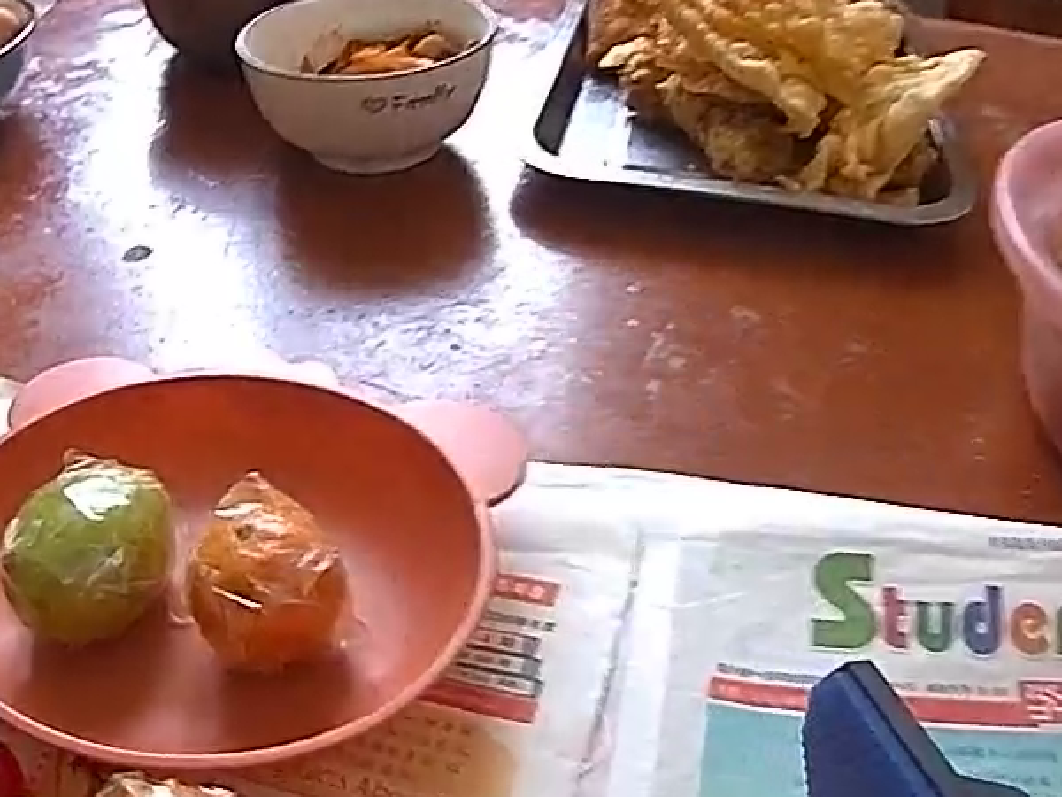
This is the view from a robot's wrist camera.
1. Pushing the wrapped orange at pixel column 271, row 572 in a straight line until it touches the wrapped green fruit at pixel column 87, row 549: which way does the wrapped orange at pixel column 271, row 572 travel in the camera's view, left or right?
left
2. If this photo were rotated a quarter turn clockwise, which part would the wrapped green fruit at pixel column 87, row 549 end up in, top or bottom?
top
